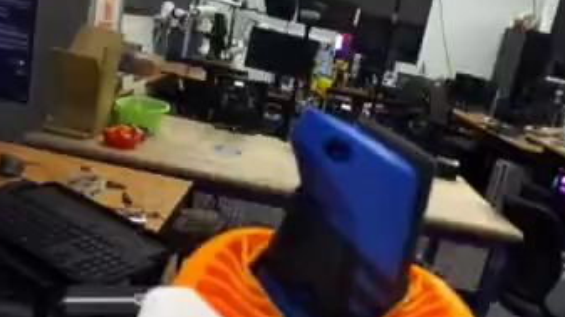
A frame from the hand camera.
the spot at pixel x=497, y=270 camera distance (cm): 217
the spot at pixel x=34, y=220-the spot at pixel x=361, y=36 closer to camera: spot at pixel x=34, y=220
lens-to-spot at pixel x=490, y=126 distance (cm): 519
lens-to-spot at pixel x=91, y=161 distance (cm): 197
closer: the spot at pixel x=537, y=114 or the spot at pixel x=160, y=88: spot at pixel x=160, y=88
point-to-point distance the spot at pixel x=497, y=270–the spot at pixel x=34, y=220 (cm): 163
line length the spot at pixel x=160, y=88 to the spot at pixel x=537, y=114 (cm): 350
